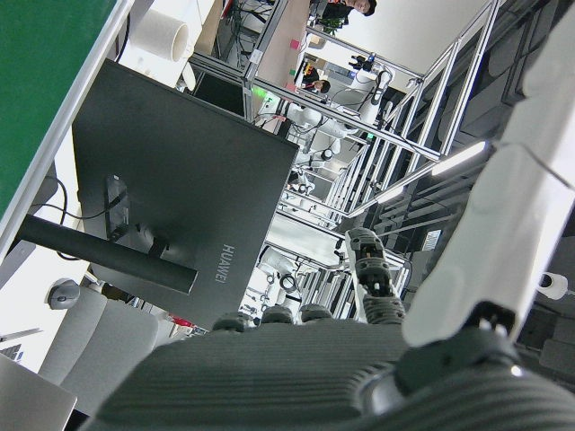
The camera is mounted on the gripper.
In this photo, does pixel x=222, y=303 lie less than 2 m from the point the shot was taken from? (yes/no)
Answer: yes
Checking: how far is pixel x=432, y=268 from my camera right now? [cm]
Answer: 8.0 cm
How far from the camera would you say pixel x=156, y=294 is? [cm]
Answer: 83.8 cm
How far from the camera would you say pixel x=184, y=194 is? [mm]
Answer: 607 mm
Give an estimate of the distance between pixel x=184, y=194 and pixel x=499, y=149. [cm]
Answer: 56.3 cm
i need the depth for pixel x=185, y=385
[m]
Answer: 0.080 m
